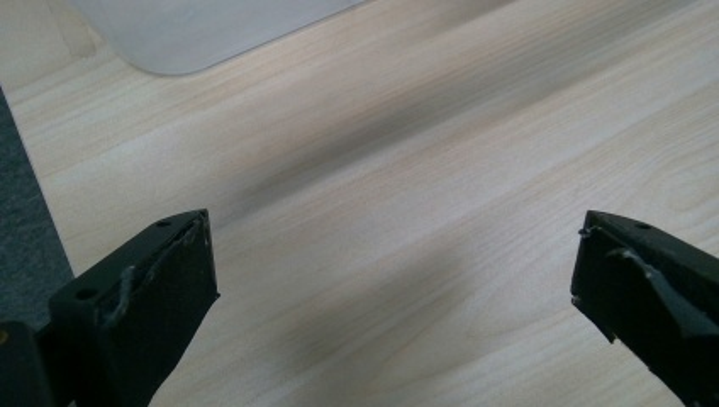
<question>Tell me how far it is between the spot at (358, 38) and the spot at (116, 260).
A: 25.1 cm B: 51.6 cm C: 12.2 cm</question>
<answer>C: 12.2 cm</answer>
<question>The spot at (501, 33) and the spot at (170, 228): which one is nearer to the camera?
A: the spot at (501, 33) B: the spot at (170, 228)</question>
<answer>B: the spot at (170, 228)</answer>
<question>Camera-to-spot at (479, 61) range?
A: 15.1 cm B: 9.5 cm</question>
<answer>A: 15.1 cm</answer>
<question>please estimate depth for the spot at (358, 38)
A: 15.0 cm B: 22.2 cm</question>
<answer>A: 15.0 cm</answer>
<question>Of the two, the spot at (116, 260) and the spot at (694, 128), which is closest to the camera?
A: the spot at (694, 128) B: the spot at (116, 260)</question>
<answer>B: the spot at (116, 260)</answer>
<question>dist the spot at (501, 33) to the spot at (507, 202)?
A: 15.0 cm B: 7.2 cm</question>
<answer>B: 7.2 cm</answer>
